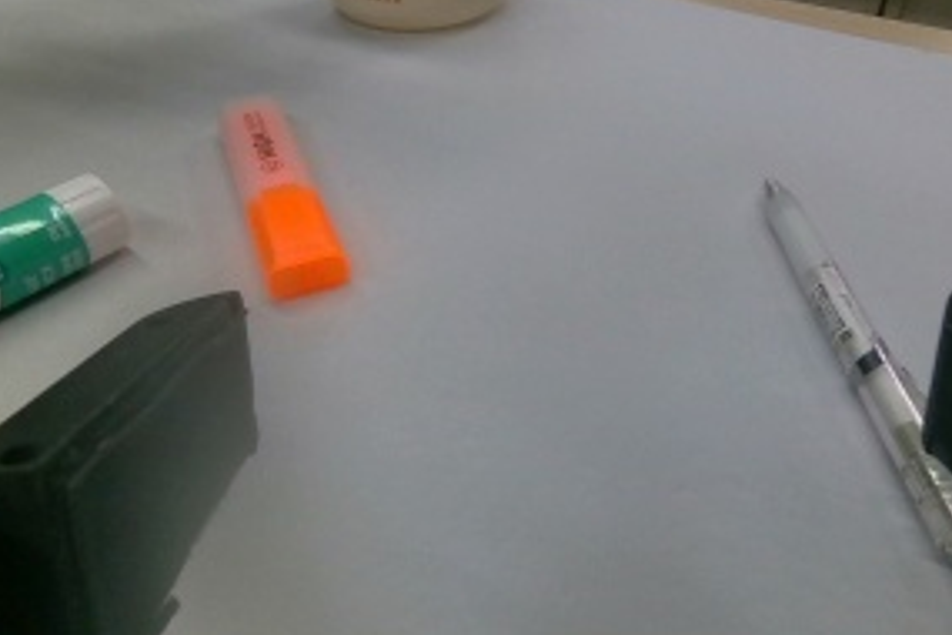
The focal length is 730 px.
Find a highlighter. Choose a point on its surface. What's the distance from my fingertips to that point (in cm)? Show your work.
Where the fingertips would meet: pixel (580, 312), depth ≈ 11.2 cm
Highlighter: pixel (305, 265), depth ≈ 20.9 cm
Forward = object depth - fingertip depth = 20.9 - 11.2 = 9.7 cm
Right of the fingertips ≈ -7.1 cm
Down from the fingertips ≈ -0.8 cm
Distance = √(forward² + right² + down²) = √(9.7² + (-7.1)² + (-0.8)²) = 12.0 cm
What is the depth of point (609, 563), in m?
0.149
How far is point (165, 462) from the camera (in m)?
0.070
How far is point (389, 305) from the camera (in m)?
0.211
